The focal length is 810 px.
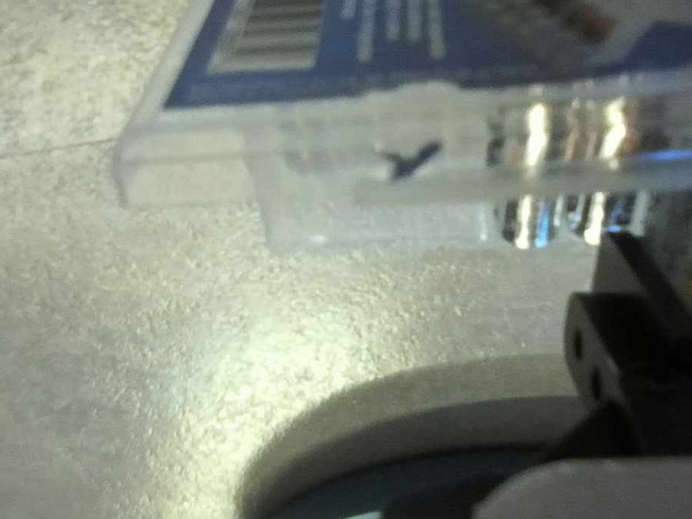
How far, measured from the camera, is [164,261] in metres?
0.23

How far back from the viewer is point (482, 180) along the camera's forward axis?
9.2 cm

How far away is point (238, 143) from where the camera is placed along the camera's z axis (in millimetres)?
92

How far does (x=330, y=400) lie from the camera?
0.28 meters

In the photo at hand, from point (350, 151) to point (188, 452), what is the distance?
23.7 cm

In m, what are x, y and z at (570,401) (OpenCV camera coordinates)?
(0.074, 0.047, 0.270)

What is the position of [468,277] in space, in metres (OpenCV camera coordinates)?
(0.034, 0.005, 0.227)

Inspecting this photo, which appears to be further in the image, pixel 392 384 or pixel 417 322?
pixel 392 384

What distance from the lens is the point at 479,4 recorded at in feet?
0.36

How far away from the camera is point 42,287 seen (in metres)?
0.23

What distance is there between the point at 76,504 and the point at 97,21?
0.24 m

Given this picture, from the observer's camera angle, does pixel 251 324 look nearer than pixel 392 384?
Yes

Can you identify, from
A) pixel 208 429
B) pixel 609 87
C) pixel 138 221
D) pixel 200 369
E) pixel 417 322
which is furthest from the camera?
pixel 208 429

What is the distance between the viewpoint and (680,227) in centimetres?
14.7

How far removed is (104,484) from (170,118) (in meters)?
0.27

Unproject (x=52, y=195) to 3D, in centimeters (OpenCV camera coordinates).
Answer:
(-7.6, -1.7, 20.8)

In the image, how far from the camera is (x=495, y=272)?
225 mm

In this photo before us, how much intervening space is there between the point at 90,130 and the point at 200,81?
0.10 metres

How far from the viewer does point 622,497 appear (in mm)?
76

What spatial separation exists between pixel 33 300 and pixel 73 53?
0.303 ft

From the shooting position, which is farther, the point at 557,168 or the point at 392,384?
the point at 392,384

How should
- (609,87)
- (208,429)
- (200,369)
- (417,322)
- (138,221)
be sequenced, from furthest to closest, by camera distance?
(208,429) > (200,369) > (417,322) > (138,221) > (609,87)
